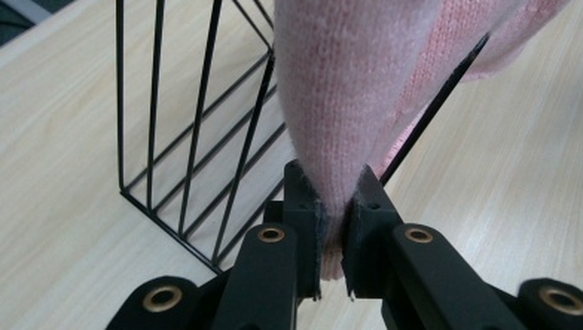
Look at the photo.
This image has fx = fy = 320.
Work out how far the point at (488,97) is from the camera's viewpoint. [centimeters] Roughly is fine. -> I'd say 31 centimeters.
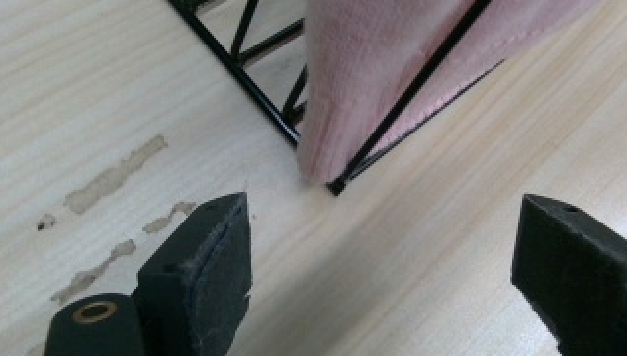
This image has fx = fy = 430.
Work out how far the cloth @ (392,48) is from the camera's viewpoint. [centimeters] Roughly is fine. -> I'd say 10 centimeters.
